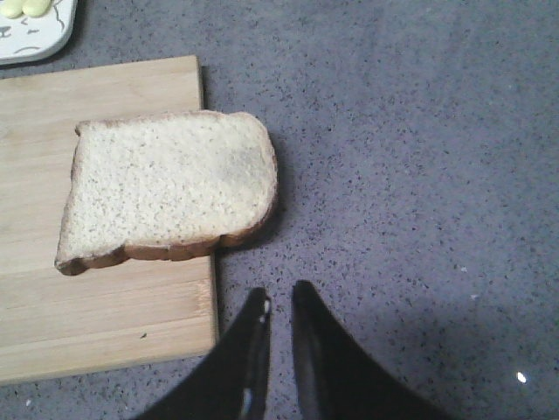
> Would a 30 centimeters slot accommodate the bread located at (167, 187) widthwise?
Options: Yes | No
Yes
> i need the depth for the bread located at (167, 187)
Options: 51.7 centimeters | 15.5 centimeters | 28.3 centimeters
28.3 centimeters
